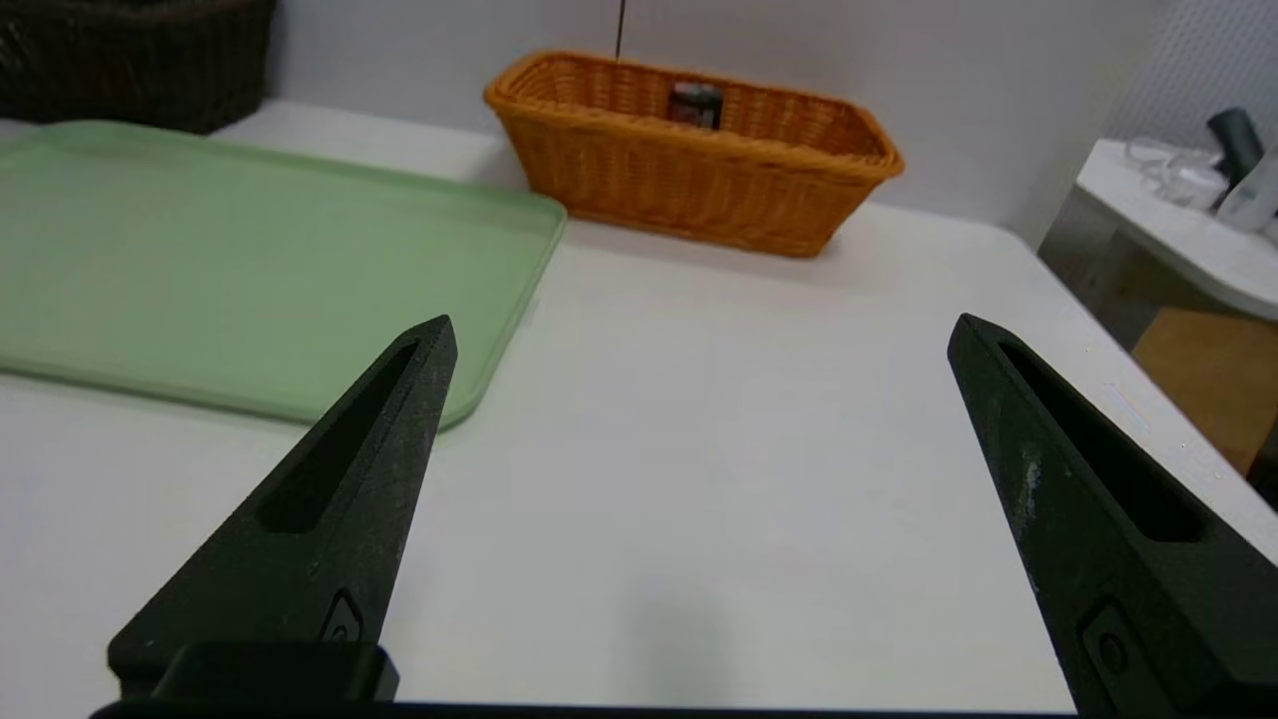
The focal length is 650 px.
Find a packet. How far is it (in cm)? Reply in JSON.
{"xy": [695, 105], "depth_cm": 48.3}
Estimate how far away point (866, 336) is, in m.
0.409
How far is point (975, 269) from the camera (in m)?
0.530
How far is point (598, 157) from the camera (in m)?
0.444
